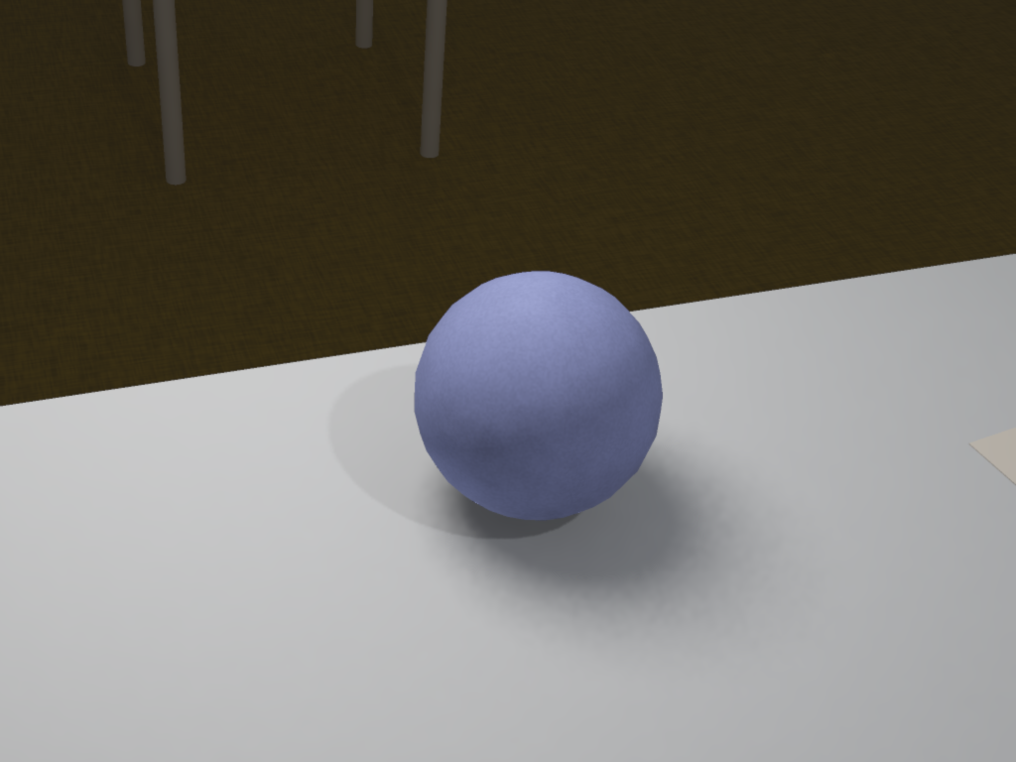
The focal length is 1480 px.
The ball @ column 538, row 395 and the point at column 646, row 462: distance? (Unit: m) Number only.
0.07

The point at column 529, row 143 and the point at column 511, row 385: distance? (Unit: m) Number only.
2.01

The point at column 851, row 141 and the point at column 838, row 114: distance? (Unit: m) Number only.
0.09

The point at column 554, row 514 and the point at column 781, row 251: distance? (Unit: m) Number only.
1.81

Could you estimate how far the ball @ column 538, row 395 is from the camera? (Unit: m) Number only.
0.31

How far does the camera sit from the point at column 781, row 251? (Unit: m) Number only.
2.09

